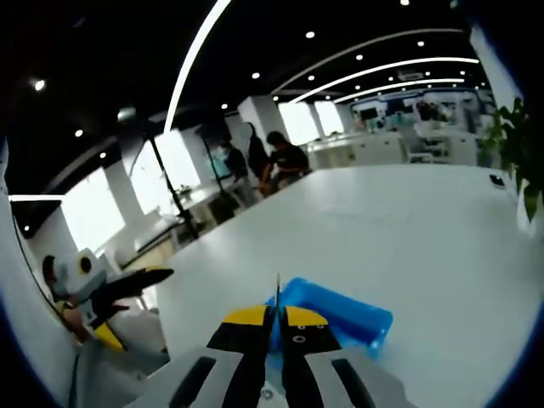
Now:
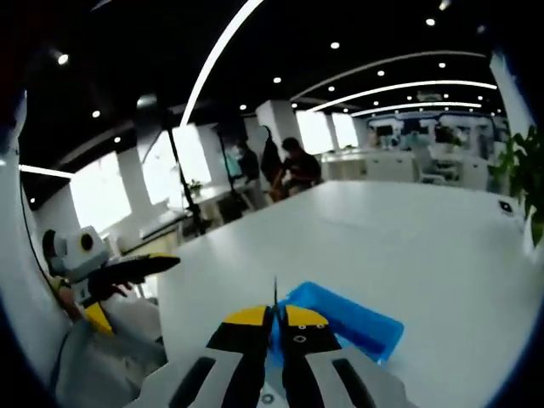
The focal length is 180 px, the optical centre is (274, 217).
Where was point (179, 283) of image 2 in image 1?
[179, 290]
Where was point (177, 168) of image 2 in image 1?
[164, 176]
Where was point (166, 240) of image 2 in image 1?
[161, 248]
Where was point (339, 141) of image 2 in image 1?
[324, 129]
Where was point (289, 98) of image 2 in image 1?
[270, 91]
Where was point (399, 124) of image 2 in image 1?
[383, 106]
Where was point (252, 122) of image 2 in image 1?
[234, 121]
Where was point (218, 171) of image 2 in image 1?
[205, 173]
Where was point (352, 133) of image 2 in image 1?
[336, 120]
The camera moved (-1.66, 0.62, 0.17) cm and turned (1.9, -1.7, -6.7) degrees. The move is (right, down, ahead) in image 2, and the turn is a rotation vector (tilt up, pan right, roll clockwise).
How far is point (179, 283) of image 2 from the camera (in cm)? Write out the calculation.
Same point in image 1: (179, 290)
Lens distortion: too large to triangulate
Depth ≈ 43.2 cm
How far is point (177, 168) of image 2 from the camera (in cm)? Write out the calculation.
Same point in image 1: (164, 176)
Lens distortion: too large to triangulate
Depth ≈ 76.2 cm
